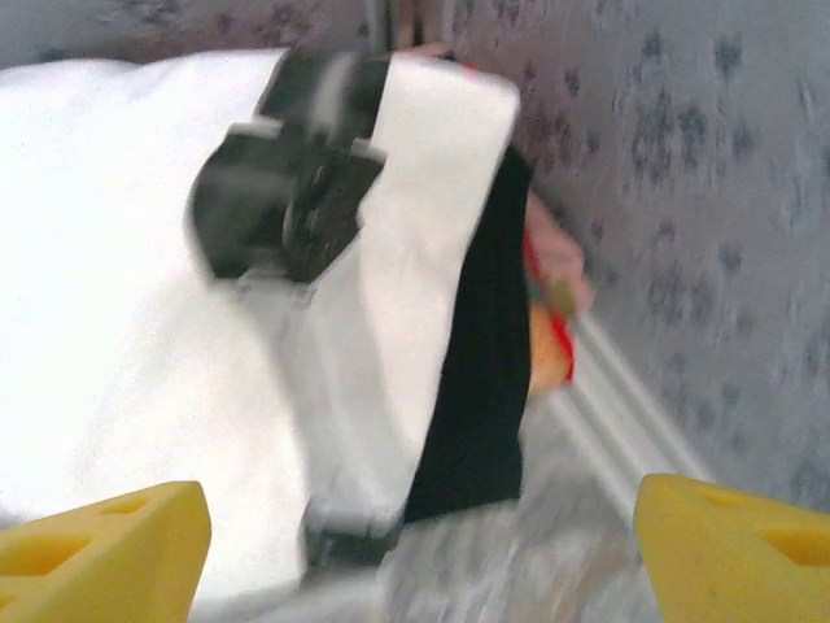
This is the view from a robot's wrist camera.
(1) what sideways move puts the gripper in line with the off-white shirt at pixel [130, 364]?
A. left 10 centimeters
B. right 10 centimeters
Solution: A. left 10 centimeters
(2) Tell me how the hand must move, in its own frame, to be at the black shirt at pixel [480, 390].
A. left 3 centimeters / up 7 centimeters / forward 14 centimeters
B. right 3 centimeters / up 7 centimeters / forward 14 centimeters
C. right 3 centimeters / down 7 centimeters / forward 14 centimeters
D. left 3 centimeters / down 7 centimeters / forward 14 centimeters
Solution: C. right 3 centimeters / down 7 centimeters / forward 14 centimeters
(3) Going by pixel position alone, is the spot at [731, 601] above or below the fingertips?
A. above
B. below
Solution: B. below
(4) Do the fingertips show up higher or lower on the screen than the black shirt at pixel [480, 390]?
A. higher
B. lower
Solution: B. lower
